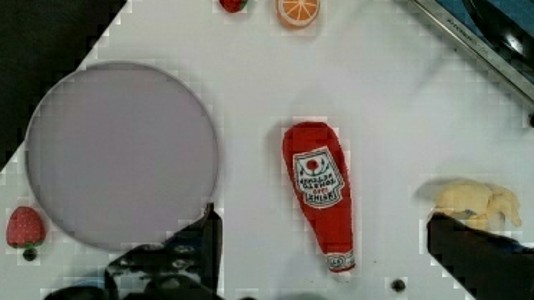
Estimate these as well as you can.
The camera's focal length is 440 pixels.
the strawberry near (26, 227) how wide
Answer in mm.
about 43 millimeters

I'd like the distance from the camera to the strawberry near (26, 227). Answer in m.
about 0.519 meters

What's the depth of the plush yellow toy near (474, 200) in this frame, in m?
about 0.495 meters

